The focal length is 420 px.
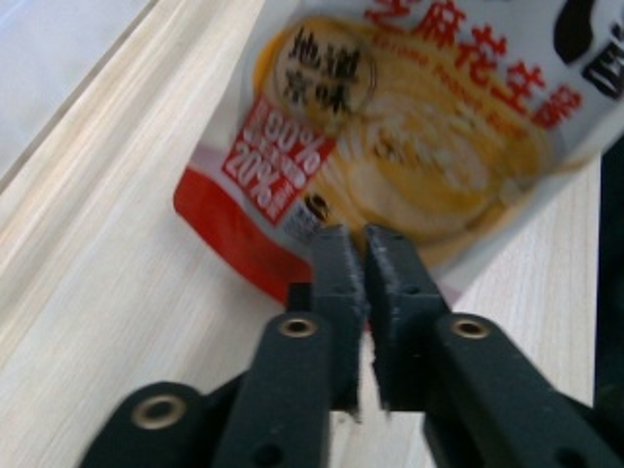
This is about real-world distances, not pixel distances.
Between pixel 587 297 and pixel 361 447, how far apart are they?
4.23 inches

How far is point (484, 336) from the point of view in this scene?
2.58 inches

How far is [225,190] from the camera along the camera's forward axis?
0.130 m

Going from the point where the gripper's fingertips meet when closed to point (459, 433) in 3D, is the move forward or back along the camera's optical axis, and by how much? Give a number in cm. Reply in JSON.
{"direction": "back", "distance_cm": 5.0}

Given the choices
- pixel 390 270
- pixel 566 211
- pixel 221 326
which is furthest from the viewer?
pixel 566 211

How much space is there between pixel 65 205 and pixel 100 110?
46mm

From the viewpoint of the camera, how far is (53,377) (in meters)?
0.134

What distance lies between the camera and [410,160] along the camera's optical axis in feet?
0.362

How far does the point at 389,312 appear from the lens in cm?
7.2

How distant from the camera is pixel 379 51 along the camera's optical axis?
103 mm

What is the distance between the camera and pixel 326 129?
0.377 feet

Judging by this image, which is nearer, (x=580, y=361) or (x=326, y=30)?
(x=326, y=30)

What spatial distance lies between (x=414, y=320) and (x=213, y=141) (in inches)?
3.01

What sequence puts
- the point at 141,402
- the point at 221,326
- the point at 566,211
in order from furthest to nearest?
1. the point at 566,211
2. the point at 221,326
3. the point at 141,402

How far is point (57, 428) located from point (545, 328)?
169mm

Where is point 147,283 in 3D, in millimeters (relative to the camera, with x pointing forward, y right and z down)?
(150, -58, 18)

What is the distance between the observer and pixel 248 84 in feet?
0.343

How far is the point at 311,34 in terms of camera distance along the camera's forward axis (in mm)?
93

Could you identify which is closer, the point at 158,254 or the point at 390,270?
the point at 390,270

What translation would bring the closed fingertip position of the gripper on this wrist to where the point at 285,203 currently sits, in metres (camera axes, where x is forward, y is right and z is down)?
(0.005, -0.019, -0.016)

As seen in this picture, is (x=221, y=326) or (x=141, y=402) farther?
(x=221, y=326)

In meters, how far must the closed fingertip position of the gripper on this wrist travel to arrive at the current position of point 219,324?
0.060

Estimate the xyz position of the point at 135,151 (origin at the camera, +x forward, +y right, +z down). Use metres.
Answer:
(0.172, -0.071, -0.034)

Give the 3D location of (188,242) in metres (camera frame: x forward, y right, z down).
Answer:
(0.158, -0.046, 0.003)

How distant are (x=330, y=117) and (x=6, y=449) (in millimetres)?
134

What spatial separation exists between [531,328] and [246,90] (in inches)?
5.21

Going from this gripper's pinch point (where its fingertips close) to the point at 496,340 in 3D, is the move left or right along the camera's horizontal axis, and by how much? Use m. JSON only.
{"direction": "right", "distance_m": 0.016}
